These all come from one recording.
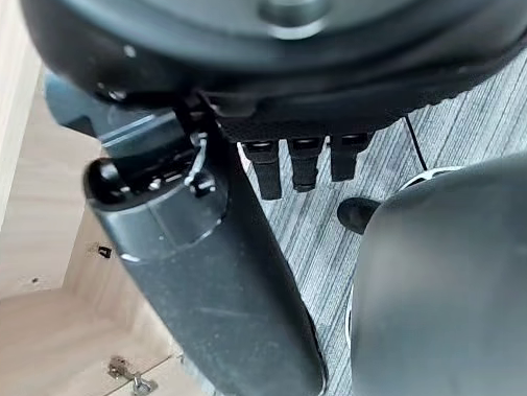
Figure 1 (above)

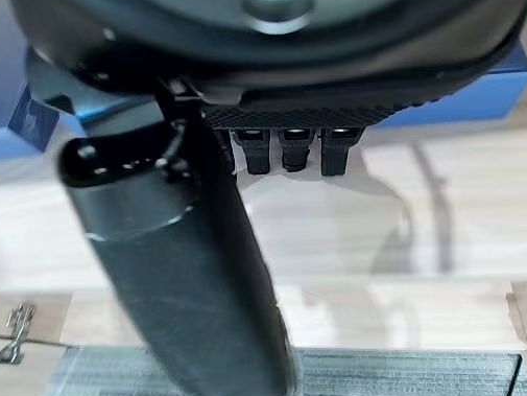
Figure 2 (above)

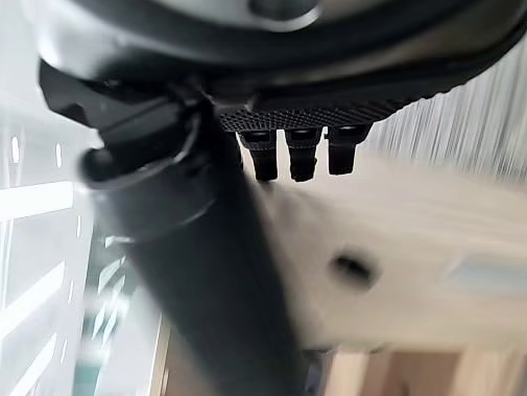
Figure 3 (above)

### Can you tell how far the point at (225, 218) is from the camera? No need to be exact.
6 cm.

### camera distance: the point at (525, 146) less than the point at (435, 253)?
No.

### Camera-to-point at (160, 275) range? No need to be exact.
6 cm.

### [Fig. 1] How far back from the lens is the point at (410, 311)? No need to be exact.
8 cm.

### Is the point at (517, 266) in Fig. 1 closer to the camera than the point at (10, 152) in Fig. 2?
Yes.

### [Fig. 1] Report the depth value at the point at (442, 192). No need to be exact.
9 cm.

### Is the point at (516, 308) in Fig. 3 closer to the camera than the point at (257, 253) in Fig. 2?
No.

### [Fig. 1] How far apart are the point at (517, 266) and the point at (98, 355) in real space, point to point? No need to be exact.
64 cm.

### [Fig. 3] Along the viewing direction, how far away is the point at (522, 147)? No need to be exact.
73 cm.

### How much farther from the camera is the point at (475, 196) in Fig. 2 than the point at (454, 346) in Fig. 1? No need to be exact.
8 cm.

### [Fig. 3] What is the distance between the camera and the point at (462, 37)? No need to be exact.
5 cm.

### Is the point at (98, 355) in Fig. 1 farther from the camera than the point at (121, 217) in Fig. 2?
Yes.

